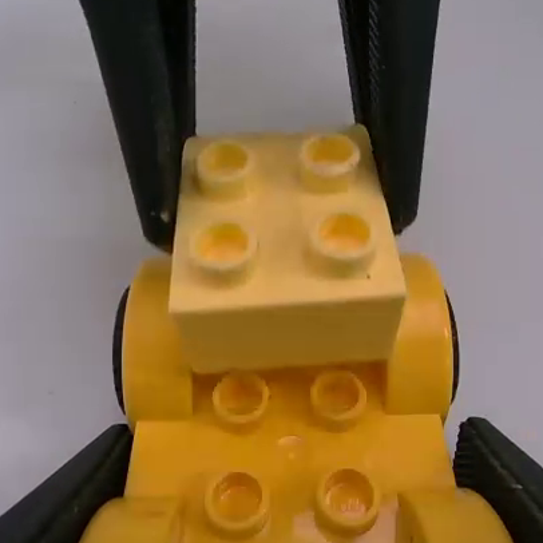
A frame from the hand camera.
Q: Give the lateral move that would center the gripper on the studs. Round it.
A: left by 1 cm
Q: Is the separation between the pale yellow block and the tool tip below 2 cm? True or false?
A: false
